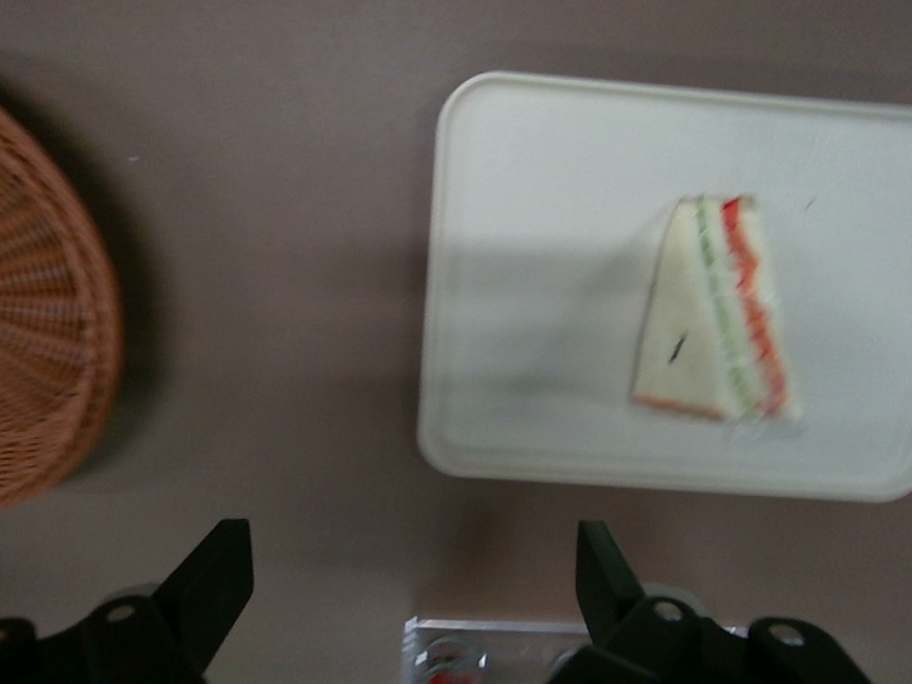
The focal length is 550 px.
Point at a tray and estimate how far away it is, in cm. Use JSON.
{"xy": [562, 174], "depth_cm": 34.1}
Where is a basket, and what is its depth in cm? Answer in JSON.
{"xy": [61, 348], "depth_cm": 36.0}
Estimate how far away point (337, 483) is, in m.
0.412
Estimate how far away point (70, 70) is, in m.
0.318
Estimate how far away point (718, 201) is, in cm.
34.7
